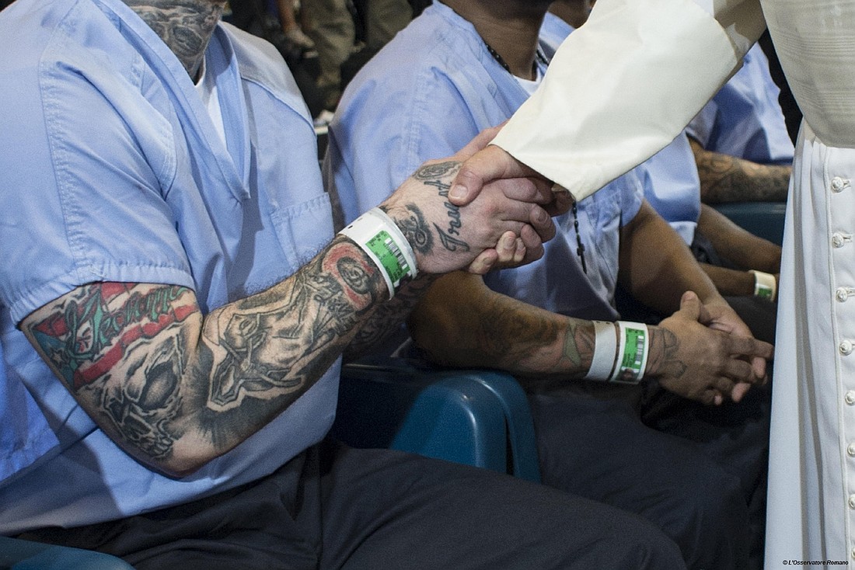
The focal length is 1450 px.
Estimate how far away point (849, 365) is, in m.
1.12
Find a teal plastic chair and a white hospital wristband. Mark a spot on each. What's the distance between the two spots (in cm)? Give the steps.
Teal plastic chair: at (438, 415), depth ≈ 137.8 cm
White hospital wristband: at (384, 247), depth ≈ 122.0 cm
Gap in the image plane ≈ 16.2 cm
Depth gap = 137.8 - 122.0 = 15.8 cm
Total distance = sqrt(gap in the image plane^2 + depth gap^2) = sqrt(16.2^2 + 15.8^2) = 22.6 cm
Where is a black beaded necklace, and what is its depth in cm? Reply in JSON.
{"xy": [575, 209], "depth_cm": 157.8}
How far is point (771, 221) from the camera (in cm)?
201.3
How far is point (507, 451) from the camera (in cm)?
140.7
